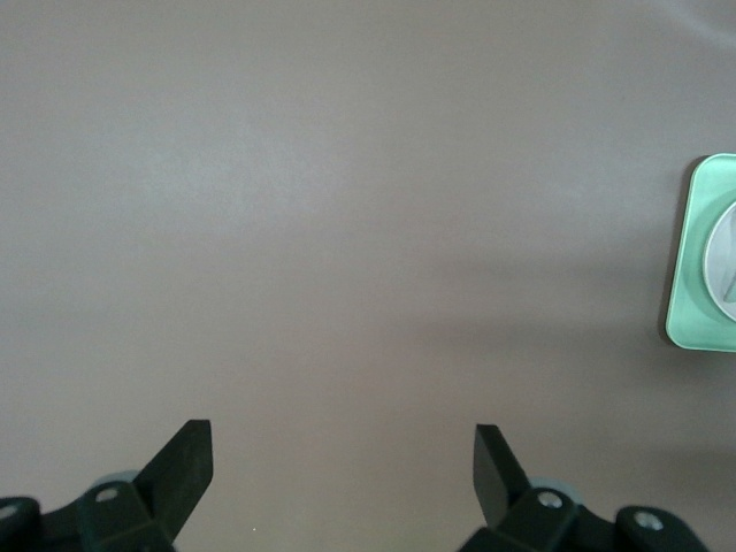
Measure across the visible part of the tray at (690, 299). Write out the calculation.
Real size ~ 25.7 cm
Edge pixels: (700, 162), (700, 350)
Size in the image = 350 - 162 = 188 px
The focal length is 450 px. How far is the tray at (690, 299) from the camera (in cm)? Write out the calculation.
Distance = focal length * real size / size in the image = 450 * 25.7 / 188 = 61.5 cm
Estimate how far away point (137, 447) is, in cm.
65.5
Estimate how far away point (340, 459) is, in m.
0.65
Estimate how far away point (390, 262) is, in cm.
61.3
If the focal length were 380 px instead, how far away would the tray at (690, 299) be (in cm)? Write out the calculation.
Distance = focal length * real size / size in the image = 380 * 25.7 / 188 = 51.9 cm
